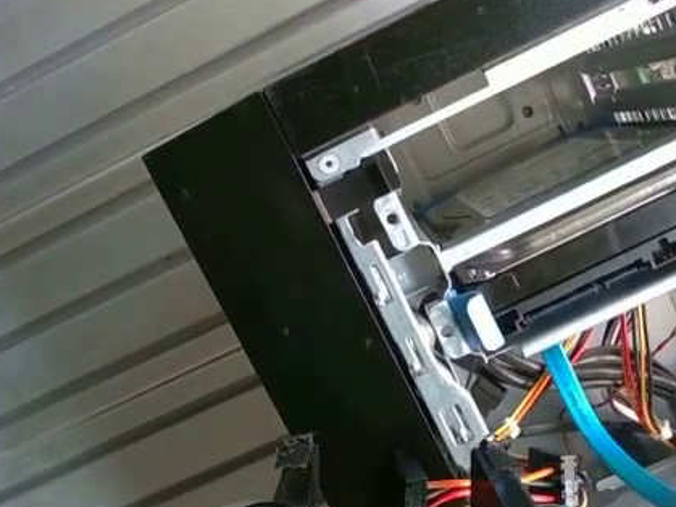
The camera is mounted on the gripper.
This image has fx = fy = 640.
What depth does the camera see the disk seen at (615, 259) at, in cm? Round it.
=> I'd say 18 centimetres.
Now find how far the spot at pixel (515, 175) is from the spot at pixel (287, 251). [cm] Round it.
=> Just about 15 centimetres.
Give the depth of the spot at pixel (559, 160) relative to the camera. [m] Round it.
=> Its depth is about 0.27 metres.
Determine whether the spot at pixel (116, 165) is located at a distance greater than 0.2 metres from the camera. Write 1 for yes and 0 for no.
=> 1
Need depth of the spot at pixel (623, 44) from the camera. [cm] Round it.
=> I'd estimate 26 centimetres.
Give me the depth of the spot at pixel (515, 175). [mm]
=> It's 281 millimetres away.
